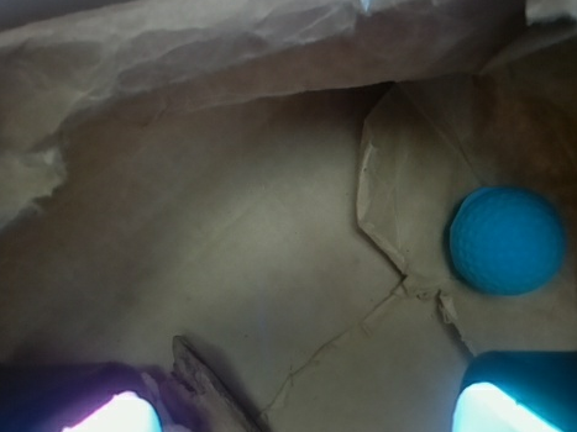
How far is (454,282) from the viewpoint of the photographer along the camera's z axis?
6.38 inches

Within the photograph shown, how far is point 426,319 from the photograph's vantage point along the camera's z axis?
16.1 centimetres

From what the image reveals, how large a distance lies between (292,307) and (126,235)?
66mm

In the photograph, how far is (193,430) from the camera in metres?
0.134

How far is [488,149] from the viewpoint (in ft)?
0.542

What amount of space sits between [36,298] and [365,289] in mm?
120

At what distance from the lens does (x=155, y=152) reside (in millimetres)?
146

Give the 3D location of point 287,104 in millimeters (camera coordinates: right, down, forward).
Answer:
(-1, -43, 159)

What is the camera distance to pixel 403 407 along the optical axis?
0.512 feet

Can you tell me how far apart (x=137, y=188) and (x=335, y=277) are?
0.080 meters

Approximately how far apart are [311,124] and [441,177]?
5.6cm

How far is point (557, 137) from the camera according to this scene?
15.7 cm

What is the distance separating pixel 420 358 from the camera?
0.159 meters

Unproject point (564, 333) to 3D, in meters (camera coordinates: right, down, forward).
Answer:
(0.121, 0.051, 0.168)

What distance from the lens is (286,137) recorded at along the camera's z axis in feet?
0.518

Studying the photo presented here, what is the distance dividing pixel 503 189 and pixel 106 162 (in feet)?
0.489

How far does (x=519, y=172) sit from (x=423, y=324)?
7.5cm

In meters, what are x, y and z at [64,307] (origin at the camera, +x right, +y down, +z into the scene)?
(-0.079, 0.032, 0.139)
